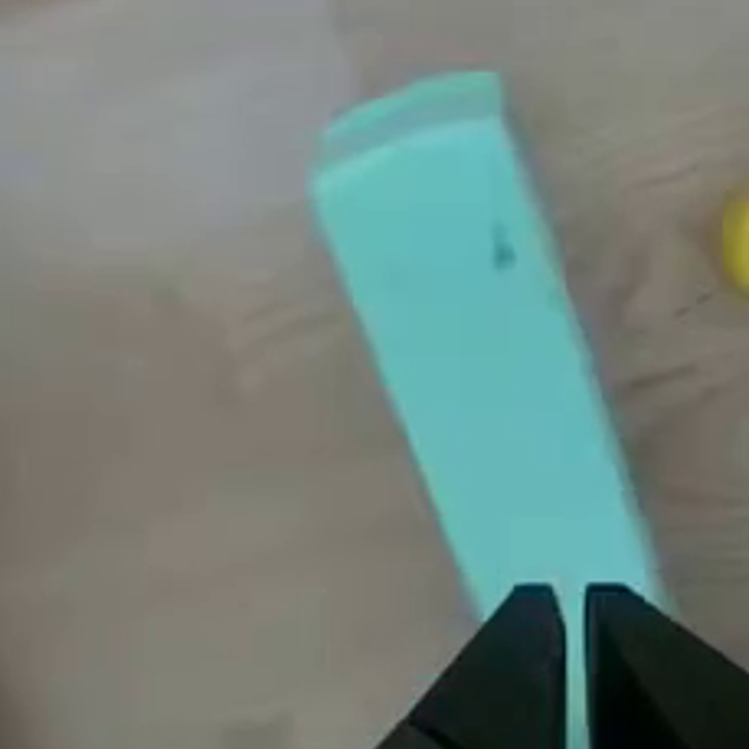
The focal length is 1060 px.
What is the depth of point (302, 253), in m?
0.194
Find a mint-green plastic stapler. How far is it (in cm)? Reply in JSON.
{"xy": [488, 328], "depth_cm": 14.4}
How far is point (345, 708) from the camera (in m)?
0.218
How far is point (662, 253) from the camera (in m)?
0.193
